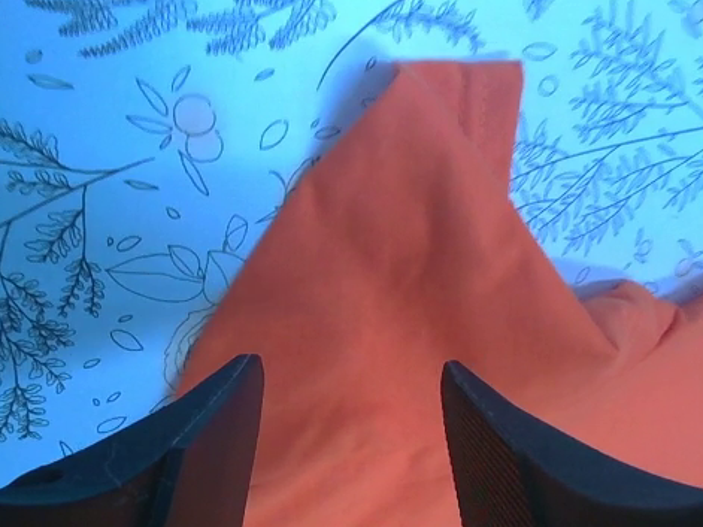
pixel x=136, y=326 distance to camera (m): 0.164
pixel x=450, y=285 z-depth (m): 0.177
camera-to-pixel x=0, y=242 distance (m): 0.145
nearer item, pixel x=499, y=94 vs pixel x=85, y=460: pixel x=85, y=460
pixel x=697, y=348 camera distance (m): 0.246
